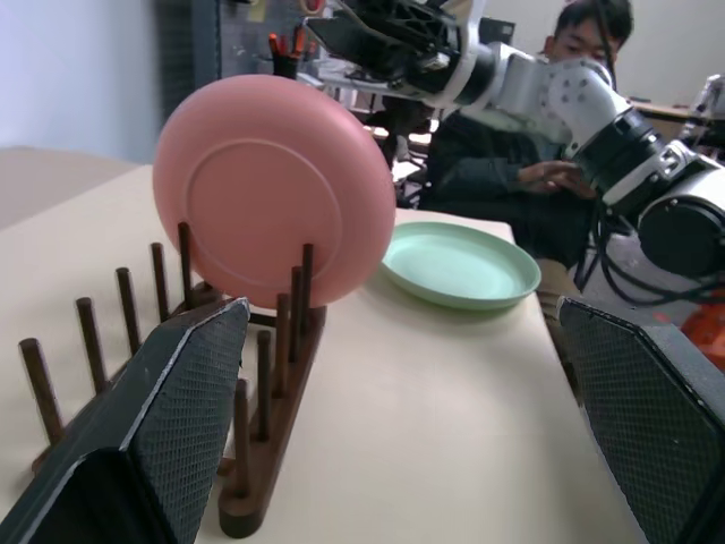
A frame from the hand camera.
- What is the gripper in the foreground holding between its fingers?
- Nothing, it looks open and empty
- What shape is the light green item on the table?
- It is round and shallow.
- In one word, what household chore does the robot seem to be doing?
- Tidying
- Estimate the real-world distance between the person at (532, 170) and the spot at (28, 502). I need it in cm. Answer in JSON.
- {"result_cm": 106.3}
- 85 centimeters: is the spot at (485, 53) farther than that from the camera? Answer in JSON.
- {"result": false}
